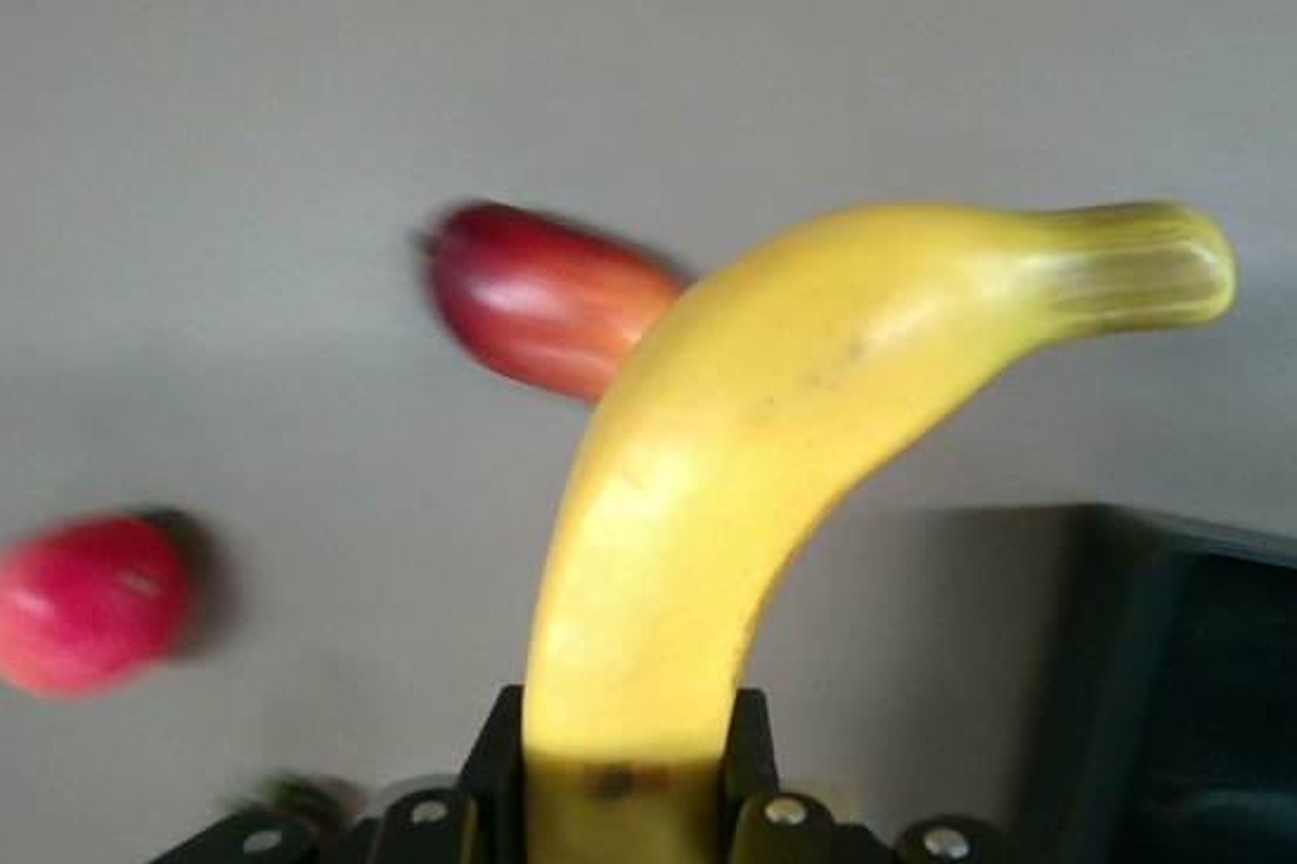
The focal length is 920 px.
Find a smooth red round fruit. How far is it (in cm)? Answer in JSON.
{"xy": [72, 609], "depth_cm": 36.7}
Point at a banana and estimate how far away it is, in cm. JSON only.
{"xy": [808, 360], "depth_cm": 12.1}
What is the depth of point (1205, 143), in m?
0.356
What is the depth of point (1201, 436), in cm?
37.0
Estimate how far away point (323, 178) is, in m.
0.397
